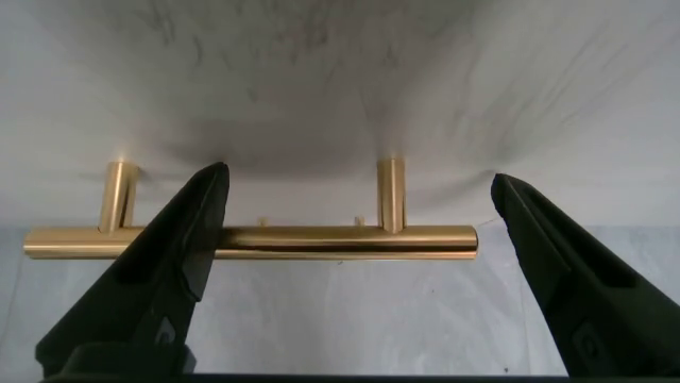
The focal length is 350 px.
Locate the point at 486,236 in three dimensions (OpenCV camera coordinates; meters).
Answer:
(0.228, 0.070, 0.540)

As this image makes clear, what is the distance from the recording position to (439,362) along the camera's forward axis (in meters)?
0.51

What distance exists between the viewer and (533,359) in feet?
1.66

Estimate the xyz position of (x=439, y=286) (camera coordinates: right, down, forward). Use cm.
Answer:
(15.1, 14.4, 52.5)

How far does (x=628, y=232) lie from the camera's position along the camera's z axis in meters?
0.54

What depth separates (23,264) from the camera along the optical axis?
1.772 ft

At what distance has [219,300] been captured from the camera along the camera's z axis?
520 mm

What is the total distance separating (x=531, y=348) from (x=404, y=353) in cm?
18.8

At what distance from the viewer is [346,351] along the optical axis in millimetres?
507

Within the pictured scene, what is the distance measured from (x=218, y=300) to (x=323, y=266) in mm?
164

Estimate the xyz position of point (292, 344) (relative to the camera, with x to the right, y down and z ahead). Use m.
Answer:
(-0.067, 0.222, 0.507)

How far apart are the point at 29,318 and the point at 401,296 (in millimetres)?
558

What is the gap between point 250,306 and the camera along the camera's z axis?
51.8 centimetres

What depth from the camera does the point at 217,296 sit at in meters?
0.52

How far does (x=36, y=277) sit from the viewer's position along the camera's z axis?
536mm

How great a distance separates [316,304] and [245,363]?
129 millimetres

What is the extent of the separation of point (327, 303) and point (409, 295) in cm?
12.3

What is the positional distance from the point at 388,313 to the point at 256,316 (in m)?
0.20
